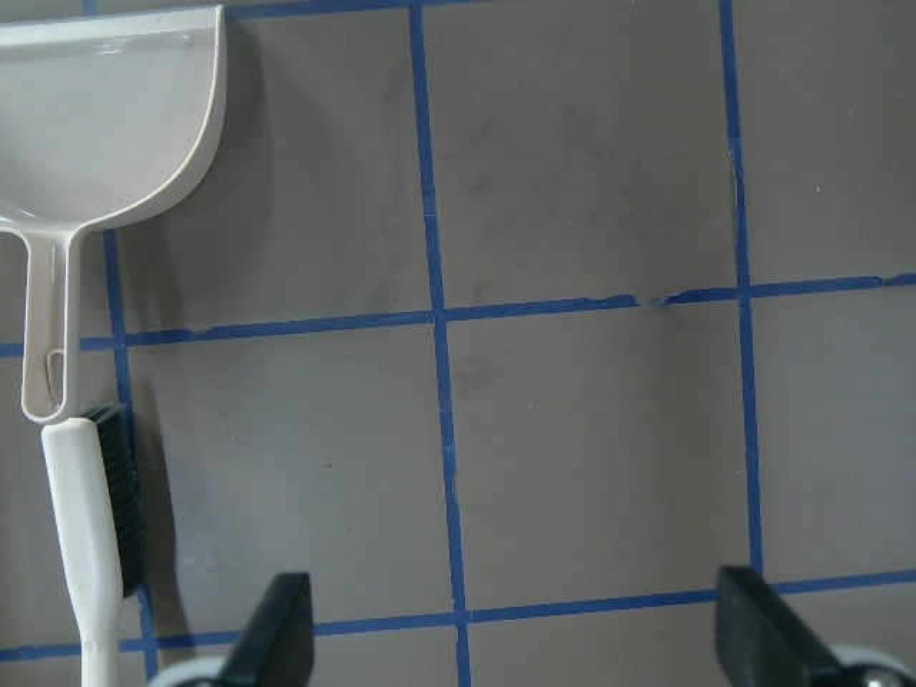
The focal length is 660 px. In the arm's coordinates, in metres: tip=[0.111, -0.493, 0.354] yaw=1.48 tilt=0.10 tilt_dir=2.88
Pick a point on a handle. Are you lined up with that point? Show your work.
Handle: at (52, 286)
Going straight down, the gripper lands at: (470, 422)
Error right in the image ≈ -0.284 m
Error up in the image ≈ 0.103 m
Image right, in the arm's axes = (cos(yaw), sin(yaw)) = (cos(1.48), sin(1.48)) = (0.091, 0.996)
Image up, in the arm's axes = (-sin(yaw), cos(yaw)) = (-0.996, 0.091)
Move = error right · image right + error up · image up = -0.284 · (0.091, 0.996) + 0.103 · (-0.996, 0.091) = (-0.128, -0.273) m
New position = tip + move = (0.111, -0.493) + (-0.128, -0.273) = (-0.017, -0.766) m
Length of the move = √((-0.128)² + (-0.273)²) = 0.302 m
Lined up (within 0.02 m)? 0.302 ≥ 0.02, so no
